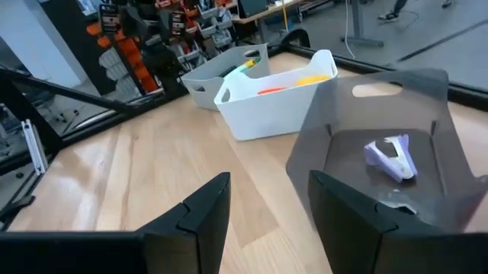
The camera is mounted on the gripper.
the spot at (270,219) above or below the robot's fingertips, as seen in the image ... below
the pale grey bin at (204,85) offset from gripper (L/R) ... 3.9 inches left
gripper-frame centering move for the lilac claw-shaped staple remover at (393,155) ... 6.0 inches right and 2.3 inches down
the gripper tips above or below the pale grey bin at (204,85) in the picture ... below
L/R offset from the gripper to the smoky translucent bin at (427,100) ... 8.1 inches right
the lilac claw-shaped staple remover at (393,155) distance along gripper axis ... 6.0 inches
